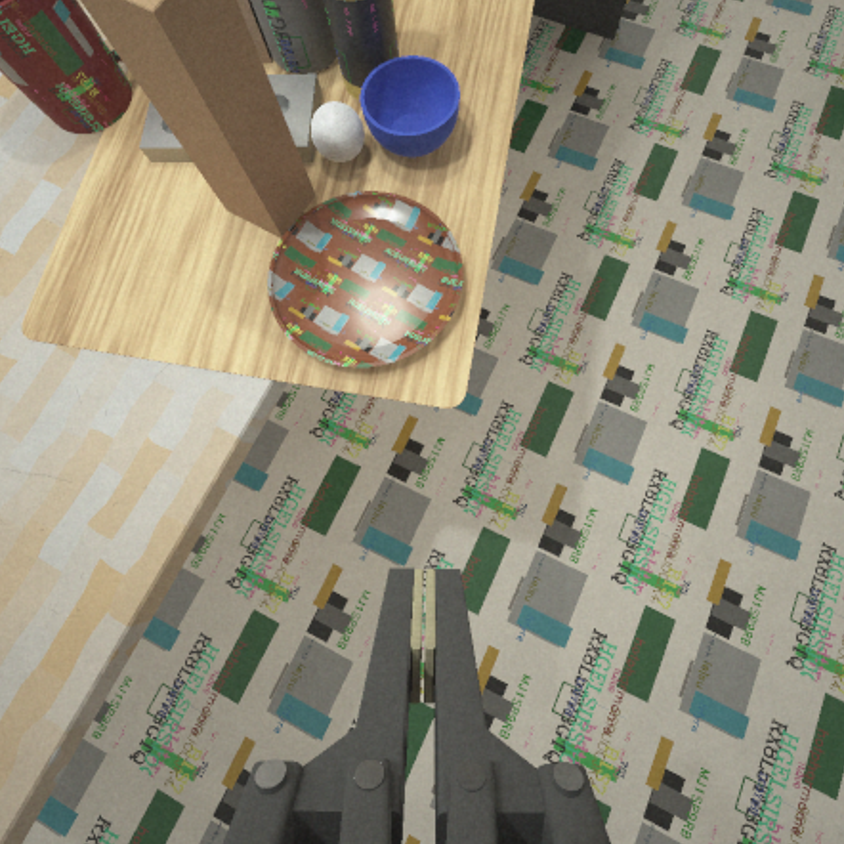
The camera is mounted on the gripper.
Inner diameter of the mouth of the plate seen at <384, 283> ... 161 mm
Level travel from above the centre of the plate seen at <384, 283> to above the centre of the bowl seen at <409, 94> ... 161 mm
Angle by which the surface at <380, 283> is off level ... 0 deg
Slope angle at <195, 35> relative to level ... 90 deg
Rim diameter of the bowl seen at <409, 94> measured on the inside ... 80 mm
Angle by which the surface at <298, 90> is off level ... 1 deg
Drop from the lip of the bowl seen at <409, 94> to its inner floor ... 41 mm
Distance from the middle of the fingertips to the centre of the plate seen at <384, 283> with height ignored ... 243 mm
